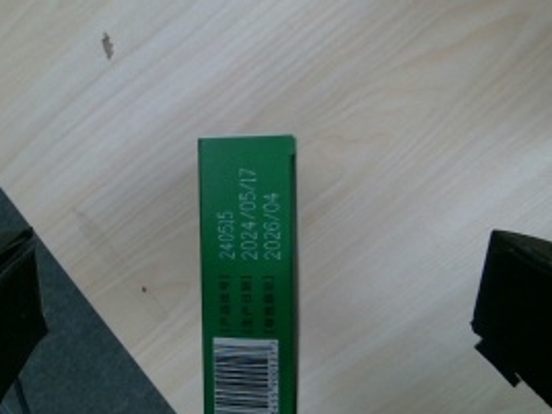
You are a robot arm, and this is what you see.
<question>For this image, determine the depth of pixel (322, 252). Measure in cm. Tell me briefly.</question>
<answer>From the lens, pixel (322, 252) is about 27.1 centimetres away.</answer>
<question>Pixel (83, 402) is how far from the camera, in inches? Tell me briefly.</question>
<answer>Pixel (83, 402) lies at roughly 36.1 inches from the camera.</answer>
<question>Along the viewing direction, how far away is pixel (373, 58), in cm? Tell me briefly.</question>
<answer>The depth of pixel (373, 58) is 26.6 centimetres.</answer>
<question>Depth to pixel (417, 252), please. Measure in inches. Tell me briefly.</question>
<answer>The distance between the lens and pixel (417, 252) is 10.7 inches.</answer>
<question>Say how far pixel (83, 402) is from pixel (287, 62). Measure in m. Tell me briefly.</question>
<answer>In the real scene, pixel (83, 402) and pixel (287, 62) are separated by 0.933 metres, point to point.</answer>
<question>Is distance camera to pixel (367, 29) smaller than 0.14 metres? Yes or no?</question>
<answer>no</answer>
